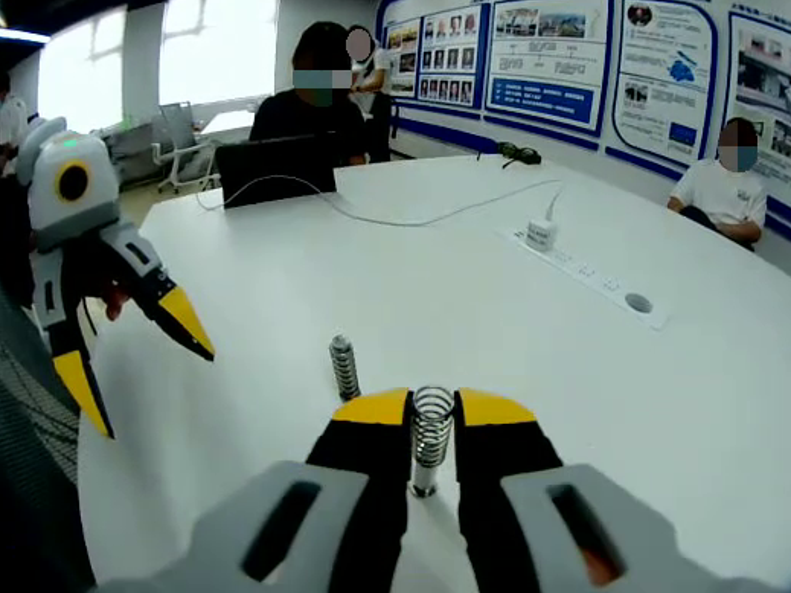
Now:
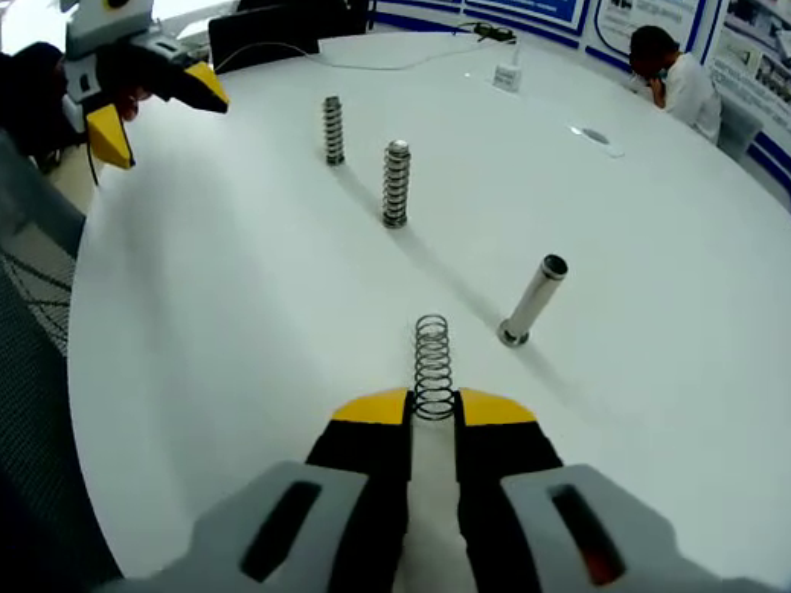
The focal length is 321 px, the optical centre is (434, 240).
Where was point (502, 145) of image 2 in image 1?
[540, 353]
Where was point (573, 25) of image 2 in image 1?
[592, 125]
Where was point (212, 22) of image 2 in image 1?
[219, 150]
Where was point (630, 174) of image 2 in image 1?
[675, 352]
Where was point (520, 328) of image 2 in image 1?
out of view
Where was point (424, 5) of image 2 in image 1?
[445, 111]
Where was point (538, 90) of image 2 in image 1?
[571, 236]
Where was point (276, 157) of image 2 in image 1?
[282, 377]
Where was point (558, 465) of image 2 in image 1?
on the gripper
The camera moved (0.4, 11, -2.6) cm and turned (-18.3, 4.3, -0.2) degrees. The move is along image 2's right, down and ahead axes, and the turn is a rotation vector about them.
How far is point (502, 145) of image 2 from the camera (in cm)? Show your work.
Match in image 1: (540, 353)
Lens distortion: too large to triangulate
Depth by eye: about 31.7 cm
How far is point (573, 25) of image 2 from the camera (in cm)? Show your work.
Match in image 1: (592, 125)
Lens distortion: too large to triangulate
Depth by eye: about 171.5 cm
